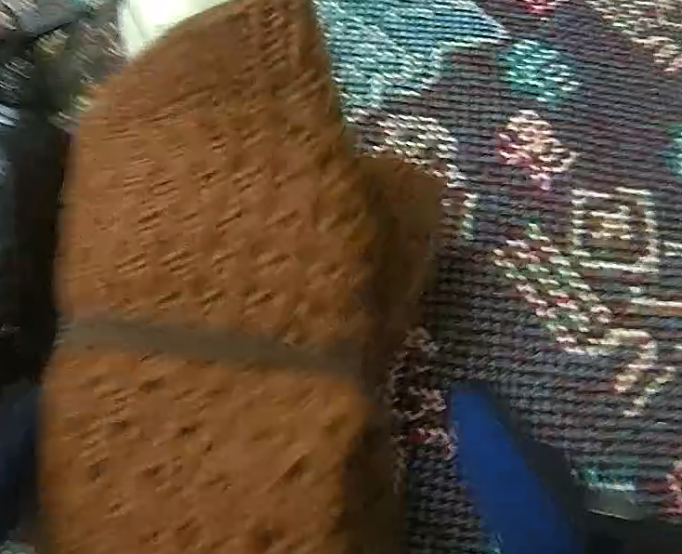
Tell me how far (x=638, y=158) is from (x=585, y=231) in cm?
3.2

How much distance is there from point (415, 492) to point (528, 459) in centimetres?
4.6

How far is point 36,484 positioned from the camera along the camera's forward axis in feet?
0.274

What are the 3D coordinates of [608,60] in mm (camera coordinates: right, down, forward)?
(89, -67, 163)

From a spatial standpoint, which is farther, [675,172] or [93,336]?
[675,172]

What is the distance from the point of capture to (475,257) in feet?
0.474

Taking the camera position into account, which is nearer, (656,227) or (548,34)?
(656,227)

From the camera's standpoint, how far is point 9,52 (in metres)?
0.148

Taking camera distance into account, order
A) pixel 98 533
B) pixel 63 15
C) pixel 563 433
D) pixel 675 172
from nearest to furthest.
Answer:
pixel 98 533 → pixel 563 433 → pixel 675 172 → pixel 63 15

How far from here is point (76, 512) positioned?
80mm

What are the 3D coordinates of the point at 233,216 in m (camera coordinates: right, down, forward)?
(-0.018, -0.010, 0.095)

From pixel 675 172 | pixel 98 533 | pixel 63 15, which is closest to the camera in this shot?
pixel 98 533

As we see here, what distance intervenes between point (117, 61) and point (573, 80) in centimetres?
15.0

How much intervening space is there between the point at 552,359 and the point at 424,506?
0.153 ft

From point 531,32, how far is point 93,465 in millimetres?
172

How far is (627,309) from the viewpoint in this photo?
0.450ft

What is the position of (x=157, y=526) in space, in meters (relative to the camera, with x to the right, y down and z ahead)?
(-0.026, 0.038, 0.078)

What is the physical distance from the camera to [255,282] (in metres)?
0.091

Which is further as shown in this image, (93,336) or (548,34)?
(548,34)

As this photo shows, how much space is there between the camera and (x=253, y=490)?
0.259ft

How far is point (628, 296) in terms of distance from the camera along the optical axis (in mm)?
138

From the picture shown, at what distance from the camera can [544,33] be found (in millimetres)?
167

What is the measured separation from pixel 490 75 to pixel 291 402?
0.123m
